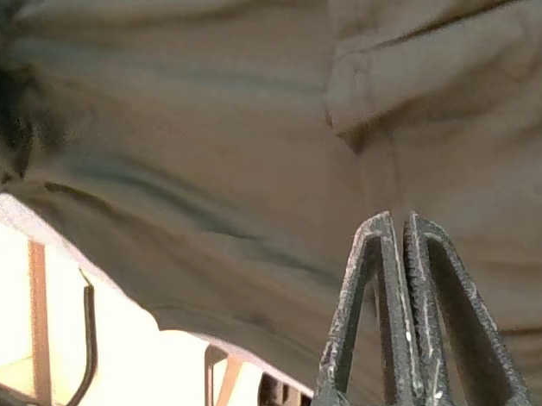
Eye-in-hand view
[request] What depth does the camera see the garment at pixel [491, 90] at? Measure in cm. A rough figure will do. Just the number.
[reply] 20
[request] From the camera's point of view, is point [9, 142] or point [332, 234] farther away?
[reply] point [9, 142]
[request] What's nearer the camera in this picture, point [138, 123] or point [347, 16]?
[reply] point [347, 16]
